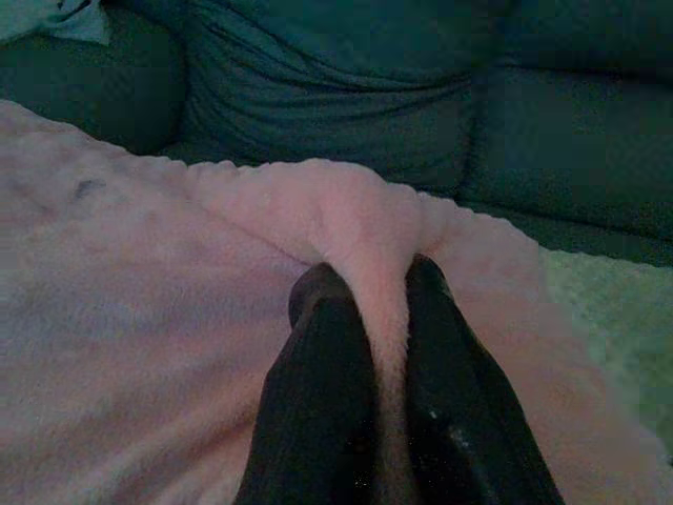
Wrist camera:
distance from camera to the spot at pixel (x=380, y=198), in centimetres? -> Around 9.5 centimetres.
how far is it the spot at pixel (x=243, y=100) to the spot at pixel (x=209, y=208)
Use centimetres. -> Around 63.5 centimetres.
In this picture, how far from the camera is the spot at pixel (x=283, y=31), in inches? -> Around 25.8 inches.
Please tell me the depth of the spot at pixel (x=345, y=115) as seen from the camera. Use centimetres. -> Around 70.5 centimetres.
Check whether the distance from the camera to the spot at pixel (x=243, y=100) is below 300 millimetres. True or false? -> False.
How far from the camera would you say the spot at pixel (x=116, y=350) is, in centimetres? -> Around 8.7 centimetres.
